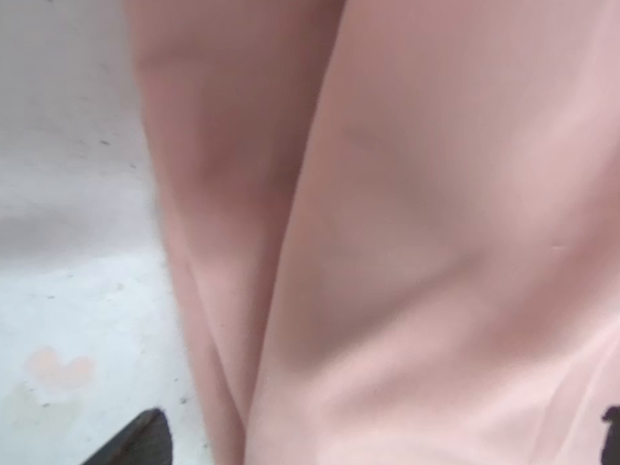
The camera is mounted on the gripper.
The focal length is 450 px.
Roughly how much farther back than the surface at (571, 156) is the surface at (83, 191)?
4.5 centimetres.
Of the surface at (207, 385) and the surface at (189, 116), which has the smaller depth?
The surface at (189, 116).
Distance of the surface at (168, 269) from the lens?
14.0 centimetres.
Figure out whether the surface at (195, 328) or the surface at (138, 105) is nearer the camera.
The surface at (138, 105).
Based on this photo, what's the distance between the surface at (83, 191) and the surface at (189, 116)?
3.3 centimetres.
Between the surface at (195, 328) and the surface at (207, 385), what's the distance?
1.9 centimetres.
